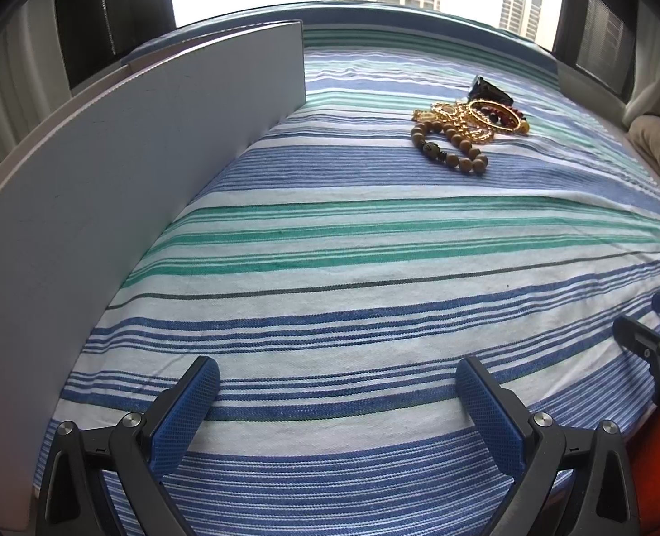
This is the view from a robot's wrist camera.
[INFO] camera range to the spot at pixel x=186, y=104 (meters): 0.135
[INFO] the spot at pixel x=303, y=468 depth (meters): 0.085
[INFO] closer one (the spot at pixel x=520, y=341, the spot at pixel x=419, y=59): spot at pixel x=520, y=341
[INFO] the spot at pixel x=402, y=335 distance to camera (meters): 0.118
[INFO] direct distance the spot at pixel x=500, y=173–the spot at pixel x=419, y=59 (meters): 0.441
